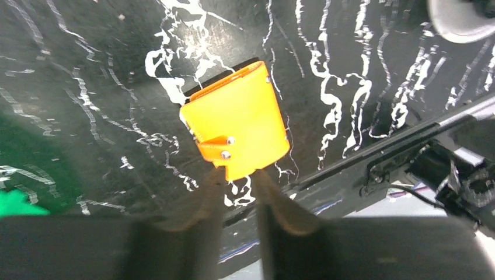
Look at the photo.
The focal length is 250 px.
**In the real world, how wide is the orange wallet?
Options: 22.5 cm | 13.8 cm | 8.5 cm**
8.5 cm

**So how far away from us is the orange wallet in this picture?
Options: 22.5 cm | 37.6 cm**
22.5 cm

